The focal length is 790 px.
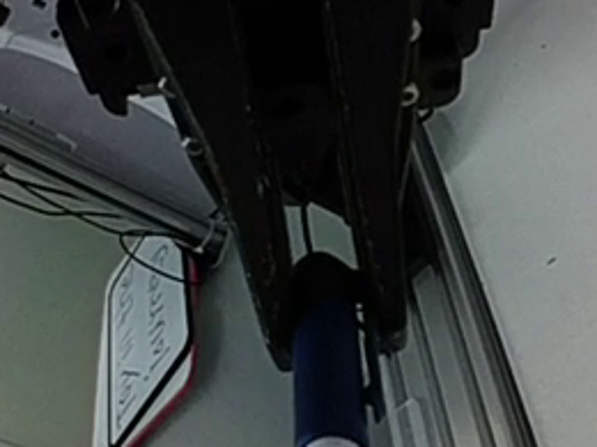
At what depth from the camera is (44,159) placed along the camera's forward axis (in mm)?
823

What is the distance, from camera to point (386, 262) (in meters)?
0.137

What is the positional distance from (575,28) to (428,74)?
41.8 cm

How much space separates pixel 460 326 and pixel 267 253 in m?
0.409

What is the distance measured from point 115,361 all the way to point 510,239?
0.633 m

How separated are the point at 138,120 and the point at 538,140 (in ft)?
1.444

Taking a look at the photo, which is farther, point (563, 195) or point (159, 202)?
point (159, 202)

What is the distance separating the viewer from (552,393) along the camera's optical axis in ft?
1.455

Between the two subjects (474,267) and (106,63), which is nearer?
(106,63)

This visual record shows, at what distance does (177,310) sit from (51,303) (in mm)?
859

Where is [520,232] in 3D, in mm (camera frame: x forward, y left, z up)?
(525, -151, -7)

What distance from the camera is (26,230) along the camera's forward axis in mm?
1522

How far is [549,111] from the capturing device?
1.790ft

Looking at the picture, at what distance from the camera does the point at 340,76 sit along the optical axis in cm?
14.0

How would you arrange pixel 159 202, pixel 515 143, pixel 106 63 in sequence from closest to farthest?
pixel 106 63
pixel 515 143
pixel 159 202

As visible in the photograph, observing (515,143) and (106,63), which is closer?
(106,63)

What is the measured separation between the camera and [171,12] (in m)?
0.146

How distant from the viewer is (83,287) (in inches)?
63.98

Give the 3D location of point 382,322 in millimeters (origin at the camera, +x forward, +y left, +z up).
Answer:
(137, -15, -17)

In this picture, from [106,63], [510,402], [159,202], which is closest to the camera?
[106,63]

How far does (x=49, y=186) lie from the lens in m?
0.855

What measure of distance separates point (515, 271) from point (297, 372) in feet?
1.362

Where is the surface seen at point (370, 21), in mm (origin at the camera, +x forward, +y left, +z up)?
(143, -13, 37)
